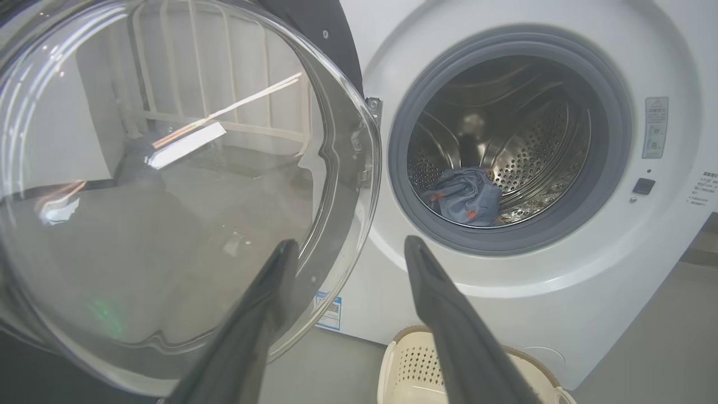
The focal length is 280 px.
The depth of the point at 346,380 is 0.557 meters.
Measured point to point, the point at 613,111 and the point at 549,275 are 0.267 meters apart.
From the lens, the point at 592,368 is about 0.512 meters away.
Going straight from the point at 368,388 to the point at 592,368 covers 0.438 meters.
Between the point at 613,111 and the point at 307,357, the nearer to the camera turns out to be the point at 613,111.
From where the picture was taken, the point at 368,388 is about 0.550 meters away.
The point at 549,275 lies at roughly 0.462 meters from the camera.
